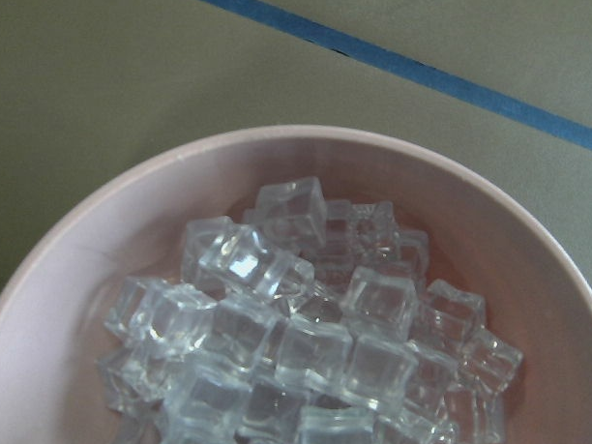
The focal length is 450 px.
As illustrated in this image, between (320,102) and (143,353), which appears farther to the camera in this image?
(320,102)

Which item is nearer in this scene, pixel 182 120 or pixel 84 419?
pixel 84 419

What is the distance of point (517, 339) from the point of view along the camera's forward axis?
173 millimetres

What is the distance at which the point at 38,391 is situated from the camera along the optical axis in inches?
6.11

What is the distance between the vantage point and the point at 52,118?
220mm

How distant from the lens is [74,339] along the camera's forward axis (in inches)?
6.68

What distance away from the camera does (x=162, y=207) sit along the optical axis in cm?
15.5

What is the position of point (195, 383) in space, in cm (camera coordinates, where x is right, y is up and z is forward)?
(-3.7, -5.9, 16.5)

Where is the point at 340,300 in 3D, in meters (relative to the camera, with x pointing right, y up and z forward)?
(0.018, -0.031, 0.176)

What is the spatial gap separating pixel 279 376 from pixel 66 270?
82mm

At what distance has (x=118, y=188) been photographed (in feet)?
0.414

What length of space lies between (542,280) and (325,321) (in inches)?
3.05

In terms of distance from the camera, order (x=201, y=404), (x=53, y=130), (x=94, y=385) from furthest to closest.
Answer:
(x=53, y=130)
(x=94, y=385)
(x=201, y=404)

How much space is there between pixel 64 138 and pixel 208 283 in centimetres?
11.5

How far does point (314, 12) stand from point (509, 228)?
0.146 m

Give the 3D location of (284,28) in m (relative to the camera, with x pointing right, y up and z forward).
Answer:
(-0.006, 0.096, 0.221)

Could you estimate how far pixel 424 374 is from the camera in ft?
0.572

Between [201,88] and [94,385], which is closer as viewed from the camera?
[94,385]

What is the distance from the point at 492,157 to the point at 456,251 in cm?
7.4

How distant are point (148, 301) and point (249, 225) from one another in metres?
0.047

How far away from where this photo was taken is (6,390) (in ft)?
0.458

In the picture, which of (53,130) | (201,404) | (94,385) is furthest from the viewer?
(53,130)

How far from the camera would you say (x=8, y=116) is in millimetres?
220
